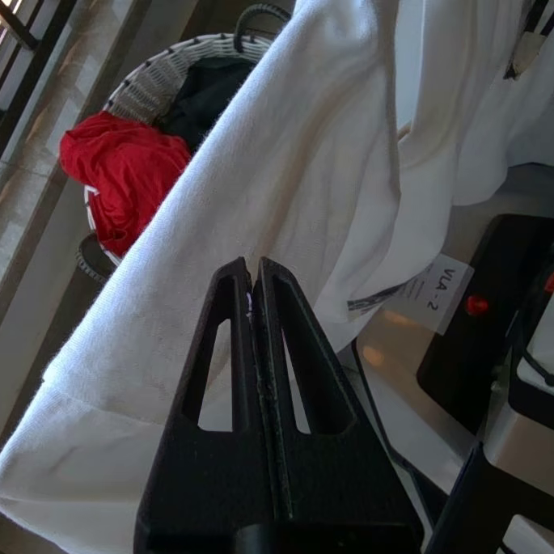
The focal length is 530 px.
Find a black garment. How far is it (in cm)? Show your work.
Pixel: (216, 75)
Endpoints: (175, 134), (228, 58)
Apparent span = sqrt((228 - 175)^2 + (134 - 58)^2) = 93 px
Actual span ≈ 13.5 cm
Depth = focal length * actual span / apparent span = 530 * 13.5 / 93 = 76.9 cm
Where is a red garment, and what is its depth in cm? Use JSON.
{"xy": [123, 158], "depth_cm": 73.7}
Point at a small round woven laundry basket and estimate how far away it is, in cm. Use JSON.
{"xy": [141, 99], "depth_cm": 83.2}
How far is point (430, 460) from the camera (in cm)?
70.2
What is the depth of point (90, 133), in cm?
75.7
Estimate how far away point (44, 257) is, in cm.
94.1
